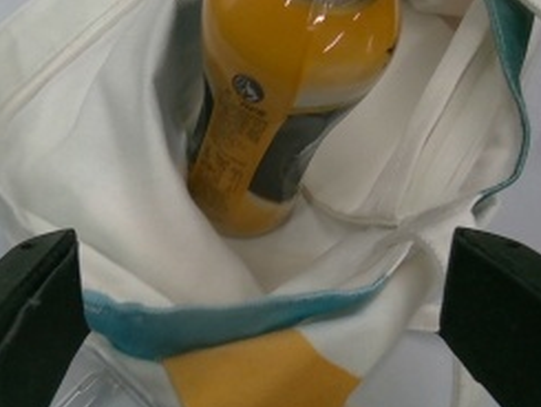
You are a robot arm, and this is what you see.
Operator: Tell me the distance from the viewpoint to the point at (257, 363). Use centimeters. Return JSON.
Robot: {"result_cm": 13.8}
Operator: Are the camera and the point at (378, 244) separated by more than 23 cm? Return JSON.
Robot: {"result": false}
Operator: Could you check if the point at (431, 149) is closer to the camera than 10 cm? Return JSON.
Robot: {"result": false}
